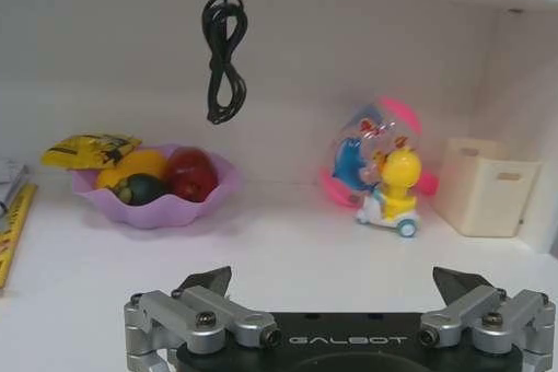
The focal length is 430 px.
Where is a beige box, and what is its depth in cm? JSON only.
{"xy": [496, 201], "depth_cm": 59.0}
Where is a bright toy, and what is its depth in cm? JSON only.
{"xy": [386, 174], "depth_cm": 57.5}
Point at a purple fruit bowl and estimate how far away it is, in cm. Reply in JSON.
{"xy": [154, 190], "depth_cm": 51.4}
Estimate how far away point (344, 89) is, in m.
0.670
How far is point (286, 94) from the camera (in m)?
0.654
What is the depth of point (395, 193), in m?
0.583
